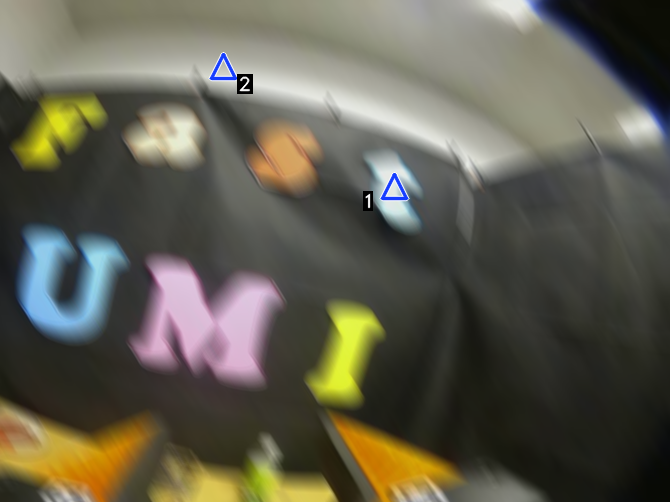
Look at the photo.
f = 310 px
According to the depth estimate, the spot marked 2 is 44.0 inches from the camera.
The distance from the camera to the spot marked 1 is 41.8 inches.
